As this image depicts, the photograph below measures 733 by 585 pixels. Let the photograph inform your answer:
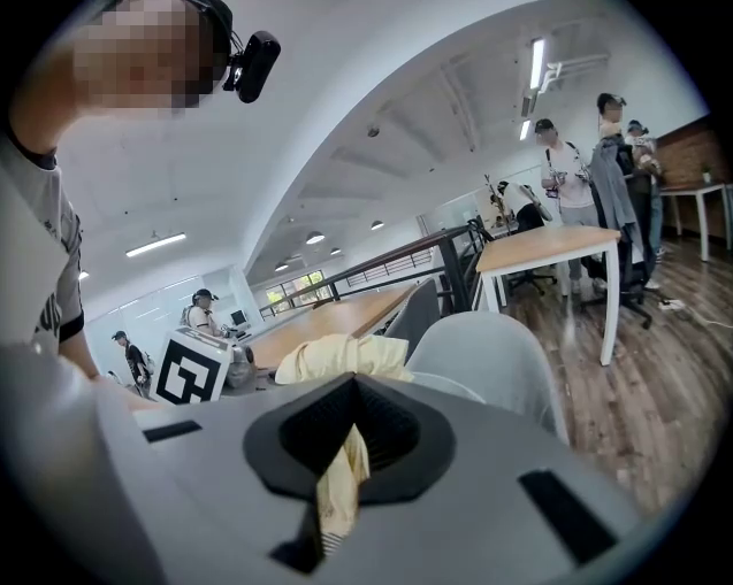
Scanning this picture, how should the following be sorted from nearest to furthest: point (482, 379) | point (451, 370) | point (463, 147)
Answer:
point (482, 379) < point (451, 370) < point (463, 147)

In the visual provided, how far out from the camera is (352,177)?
14.140ft

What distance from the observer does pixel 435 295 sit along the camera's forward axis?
781 millimetres

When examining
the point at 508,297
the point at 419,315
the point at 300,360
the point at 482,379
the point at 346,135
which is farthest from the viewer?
the point at 508,297

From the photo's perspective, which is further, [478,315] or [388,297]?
[388,297]

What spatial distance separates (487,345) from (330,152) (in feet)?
5.92

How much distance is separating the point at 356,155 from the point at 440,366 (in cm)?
461.9

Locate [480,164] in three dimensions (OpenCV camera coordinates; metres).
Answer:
(3.613, -3.998, 4.206)

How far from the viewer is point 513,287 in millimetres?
1862

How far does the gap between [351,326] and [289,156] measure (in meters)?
1.91

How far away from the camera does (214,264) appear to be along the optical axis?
10.471 feet

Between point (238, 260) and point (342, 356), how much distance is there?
4.68m

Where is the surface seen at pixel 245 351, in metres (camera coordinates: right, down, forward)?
(-0.146, 0.072, 0.180)

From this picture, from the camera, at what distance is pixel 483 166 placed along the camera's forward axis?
4.16m

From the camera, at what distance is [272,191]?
1.86 metres

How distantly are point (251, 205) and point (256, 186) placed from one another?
1.345 ft

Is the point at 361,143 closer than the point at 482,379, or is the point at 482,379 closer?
the point at 482,379

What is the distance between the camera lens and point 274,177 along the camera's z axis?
5.764 ft

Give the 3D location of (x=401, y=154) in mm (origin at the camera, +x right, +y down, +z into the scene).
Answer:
(947, -3684, 3899)

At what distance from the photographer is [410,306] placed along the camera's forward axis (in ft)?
1.95

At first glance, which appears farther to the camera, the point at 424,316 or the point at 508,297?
the point at 508,297

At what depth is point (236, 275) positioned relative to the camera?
3.61 meters

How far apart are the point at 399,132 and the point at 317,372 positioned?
15.321 feet
